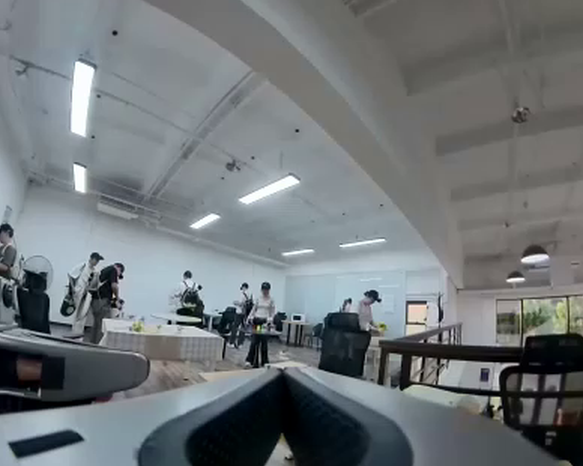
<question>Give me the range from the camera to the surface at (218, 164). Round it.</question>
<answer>413 cm</answer>
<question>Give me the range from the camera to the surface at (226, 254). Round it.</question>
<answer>687 cm</answer>
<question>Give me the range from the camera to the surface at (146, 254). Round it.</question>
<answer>525 cm</answer>
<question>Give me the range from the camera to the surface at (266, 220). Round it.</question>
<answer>656 cm</answer>
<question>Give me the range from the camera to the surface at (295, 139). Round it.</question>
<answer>345 cm</answer>
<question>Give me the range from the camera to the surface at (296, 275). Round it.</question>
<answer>750 cm</answer>
